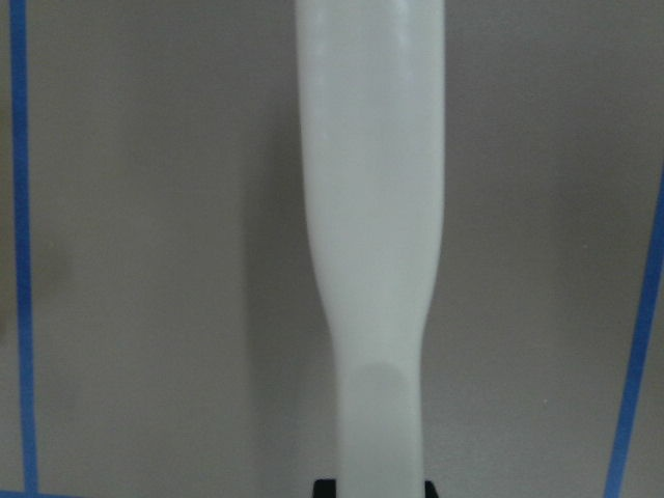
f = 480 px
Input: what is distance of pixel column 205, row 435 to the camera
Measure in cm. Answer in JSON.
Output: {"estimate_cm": 32.2}
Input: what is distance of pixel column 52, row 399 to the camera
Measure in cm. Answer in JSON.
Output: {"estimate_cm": 32.0}
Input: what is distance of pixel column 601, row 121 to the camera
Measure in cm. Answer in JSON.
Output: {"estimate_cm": 28.1}
